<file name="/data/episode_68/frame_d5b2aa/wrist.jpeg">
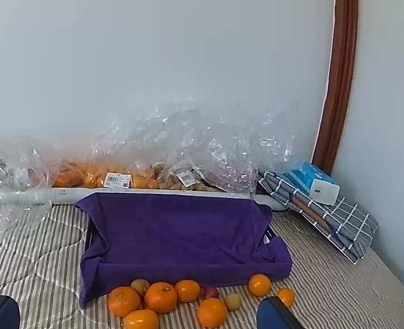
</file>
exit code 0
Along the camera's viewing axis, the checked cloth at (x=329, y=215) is 22 in out.
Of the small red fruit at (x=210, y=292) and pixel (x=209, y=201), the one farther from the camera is pixel (x=209, y=201).
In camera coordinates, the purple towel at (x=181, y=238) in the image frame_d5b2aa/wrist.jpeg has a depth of 19 in.
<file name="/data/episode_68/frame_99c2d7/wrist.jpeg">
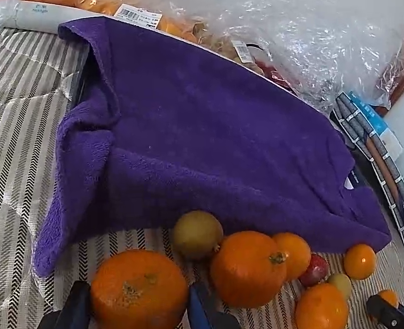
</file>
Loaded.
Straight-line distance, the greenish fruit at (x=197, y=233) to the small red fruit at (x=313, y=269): 4 in.
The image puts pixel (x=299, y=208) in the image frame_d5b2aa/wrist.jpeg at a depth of 24 in.
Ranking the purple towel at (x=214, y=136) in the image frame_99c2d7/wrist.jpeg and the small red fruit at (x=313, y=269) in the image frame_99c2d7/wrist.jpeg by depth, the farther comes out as the purple towel.
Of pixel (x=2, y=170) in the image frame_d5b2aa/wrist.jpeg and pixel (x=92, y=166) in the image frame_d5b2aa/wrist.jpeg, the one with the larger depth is pixel (x=92, y=166) in the image frame_d5b2aa/wrist.jpeg.
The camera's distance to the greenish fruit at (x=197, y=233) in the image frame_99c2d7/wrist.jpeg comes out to 6 in.
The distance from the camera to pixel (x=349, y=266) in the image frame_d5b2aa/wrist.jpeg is 20 in.
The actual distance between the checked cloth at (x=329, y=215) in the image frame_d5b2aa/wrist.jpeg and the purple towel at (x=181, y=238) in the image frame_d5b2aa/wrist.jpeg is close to 13 in.
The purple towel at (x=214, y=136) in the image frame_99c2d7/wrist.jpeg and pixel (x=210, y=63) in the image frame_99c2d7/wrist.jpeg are 4 in apart.
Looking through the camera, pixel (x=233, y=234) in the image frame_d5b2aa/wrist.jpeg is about 20 in away.
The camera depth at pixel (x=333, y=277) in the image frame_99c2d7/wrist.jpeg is 8 in.
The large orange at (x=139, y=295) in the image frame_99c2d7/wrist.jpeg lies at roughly 4 in from the camera.
